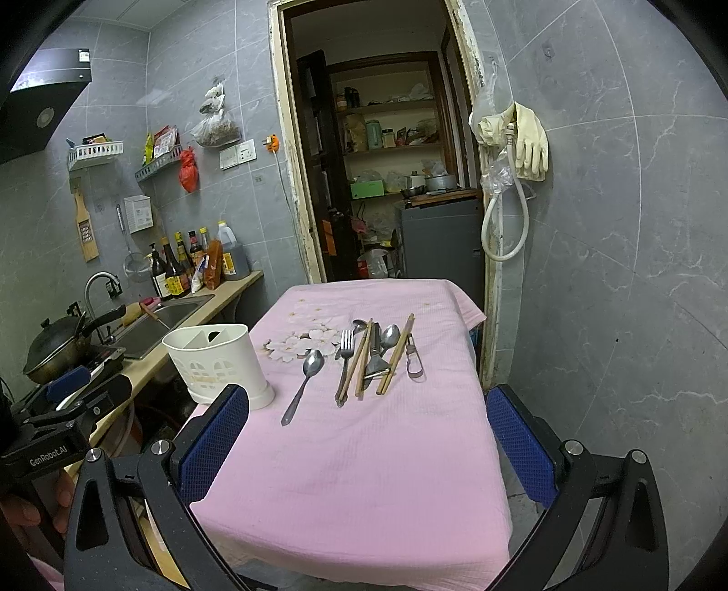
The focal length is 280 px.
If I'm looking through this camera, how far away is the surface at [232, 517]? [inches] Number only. 9.1
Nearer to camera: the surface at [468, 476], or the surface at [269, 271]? surface at [468, 476]
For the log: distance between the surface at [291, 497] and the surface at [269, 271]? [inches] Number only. 38.8
